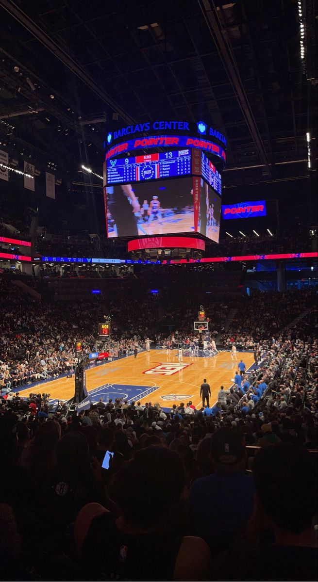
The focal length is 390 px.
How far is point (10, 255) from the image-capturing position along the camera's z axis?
3950cm

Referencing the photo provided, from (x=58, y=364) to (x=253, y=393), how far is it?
48.8 feet

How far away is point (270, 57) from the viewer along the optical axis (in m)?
20.5

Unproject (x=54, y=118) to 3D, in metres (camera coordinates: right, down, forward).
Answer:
(-7.64, -12.58, 28.33)

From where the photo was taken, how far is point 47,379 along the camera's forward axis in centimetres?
2488

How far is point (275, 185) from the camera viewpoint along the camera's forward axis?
48500 millimetres

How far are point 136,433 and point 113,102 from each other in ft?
67.7

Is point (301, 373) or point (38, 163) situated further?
point (38, 163)

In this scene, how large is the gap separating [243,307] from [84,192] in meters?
25.7

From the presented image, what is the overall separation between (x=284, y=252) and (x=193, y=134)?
2553 cm

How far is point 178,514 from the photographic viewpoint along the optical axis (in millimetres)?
2580

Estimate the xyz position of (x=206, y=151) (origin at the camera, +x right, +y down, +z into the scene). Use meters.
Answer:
(2.89, -8.55, 23.81)

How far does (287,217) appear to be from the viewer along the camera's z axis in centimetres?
4884

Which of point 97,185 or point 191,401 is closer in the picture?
point 191,401

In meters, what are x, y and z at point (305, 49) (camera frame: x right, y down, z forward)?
(6.12, -10.08, 16.22)

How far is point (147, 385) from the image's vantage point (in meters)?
22.6

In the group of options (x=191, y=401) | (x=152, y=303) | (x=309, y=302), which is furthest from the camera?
(x=152, y=303)

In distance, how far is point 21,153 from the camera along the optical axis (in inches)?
1153

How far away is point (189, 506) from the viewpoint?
250cm

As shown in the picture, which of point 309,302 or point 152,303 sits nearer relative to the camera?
point 309,302

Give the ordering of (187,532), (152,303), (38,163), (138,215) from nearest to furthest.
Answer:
(187,532)
(138,215)
(38,163)
(152,303)

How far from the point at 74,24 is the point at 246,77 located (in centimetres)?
967

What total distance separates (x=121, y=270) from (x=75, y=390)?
132 ft
